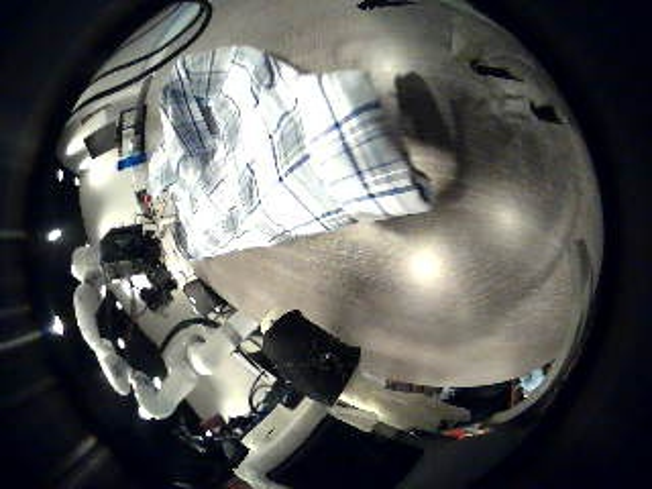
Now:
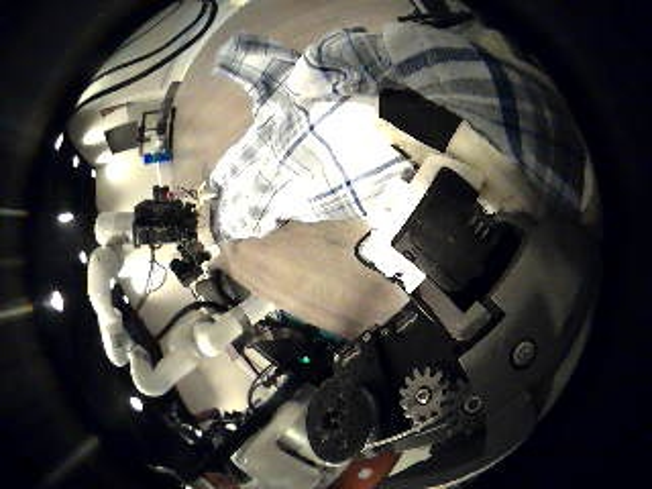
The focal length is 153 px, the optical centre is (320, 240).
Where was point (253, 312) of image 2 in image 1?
[242, 327]
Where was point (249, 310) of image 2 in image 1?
[238, 325]
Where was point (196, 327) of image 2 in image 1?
[189, 347]
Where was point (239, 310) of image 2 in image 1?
[228, 327]
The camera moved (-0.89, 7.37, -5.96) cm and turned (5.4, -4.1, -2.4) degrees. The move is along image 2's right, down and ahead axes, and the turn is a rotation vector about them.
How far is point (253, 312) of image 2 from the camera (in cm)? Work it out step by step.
Same point in image 1: (242, 327)
Lens distortion: too large to triangulate
Depth ≈ 50.5 cm
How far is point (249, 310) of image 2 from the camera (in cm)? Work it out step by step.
Same point in image 1: (238, 325)
Lens distortion: too large to triangulate
Depth ≈ 50.1 cm
